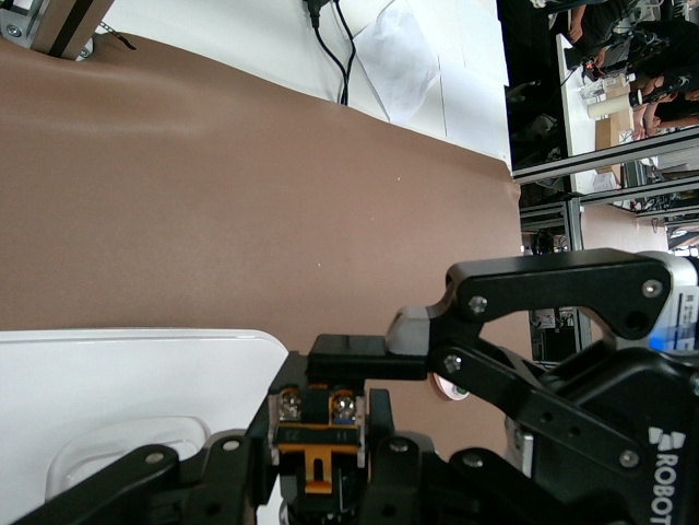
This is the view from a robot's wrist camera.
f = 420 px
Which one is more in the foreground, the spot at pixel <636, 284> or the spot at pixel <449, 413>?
The spot at pixel <636, 284>.

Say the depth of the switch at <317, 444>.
0.118 m.

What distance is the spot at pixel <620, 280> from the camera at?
0.128 m.

